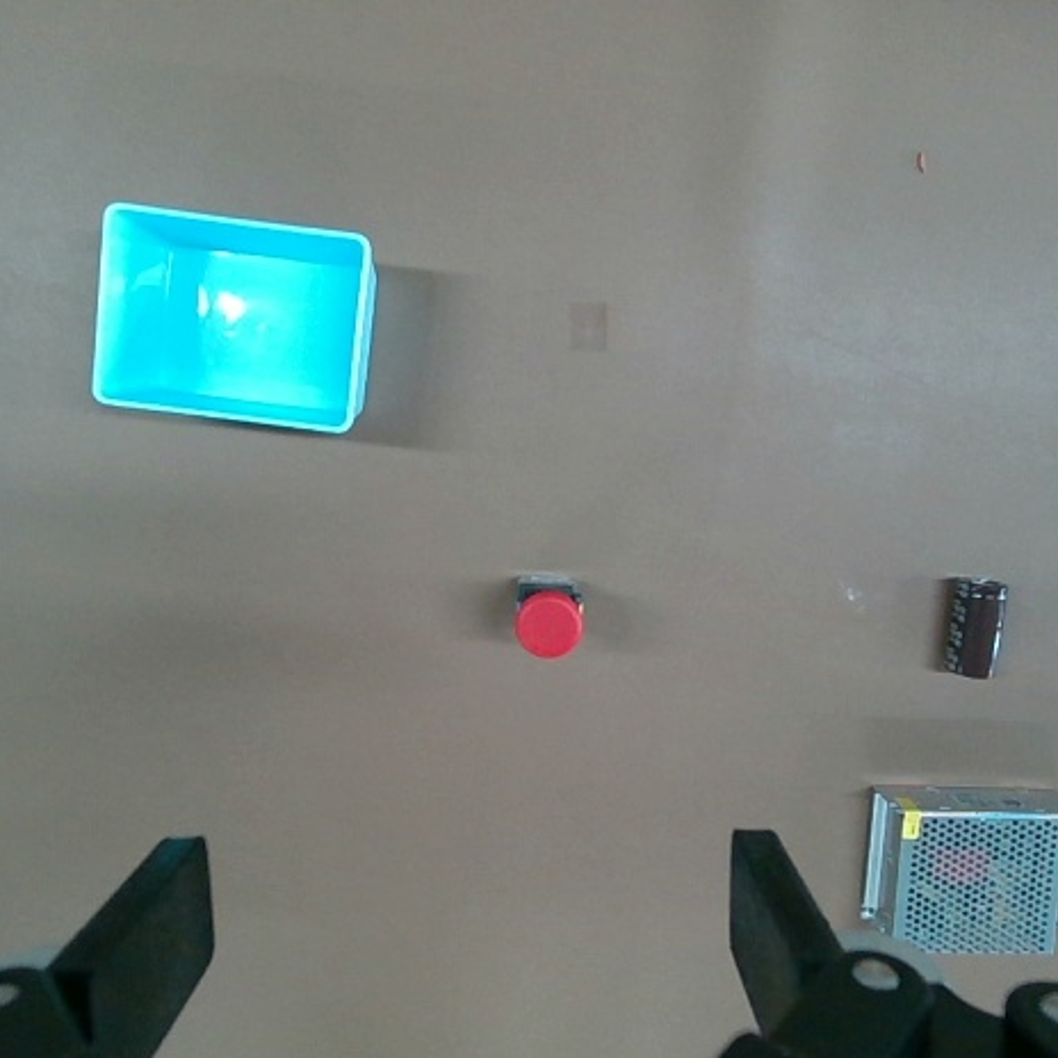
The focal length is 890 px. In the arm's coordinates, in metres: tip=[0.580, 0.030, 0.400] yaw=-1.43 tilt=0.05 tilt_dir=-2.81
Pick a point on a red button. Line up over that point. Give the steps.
Red button: pixel (548, 619)
Where the gripper would land: (510, 530)
Offset right in the image ≈ 0.022 m
Offset up in the image ≈ -0.042 m
Image right, in the arm's axes = (cos(yaw), sin(yaw)) = (cos(-1.43), sin(-1.43)) = (0.140, -0.990)
Image up, in the arm's axes = (-sin(yaw), cos(yaw)) = (0.990, 0.140)
Move = offset right * image right + offset up * image up = 0.022 * (0.140, -0.990) + (-0.042) * (0.990, 0.140) = (-0.038, -0.028) m
New position = tip + move = (0.580, 0.030) + (-0.038, -0.028) = (0.542, 0.002) m
Distance to move = sqrt((-0.038)^2 + (-0.028)^2) = 0.047 m
Lined up before moving (within 0.02 m)? 0.047 >= 0.02, so no
